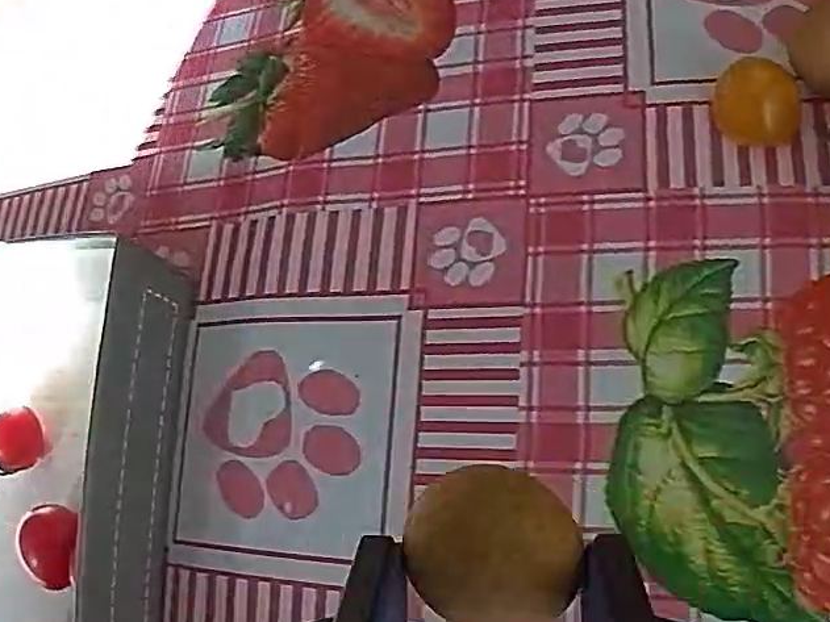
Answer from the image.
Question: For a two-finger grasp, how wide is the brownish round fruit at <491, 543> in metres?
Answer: Roughly 0.028 meters.

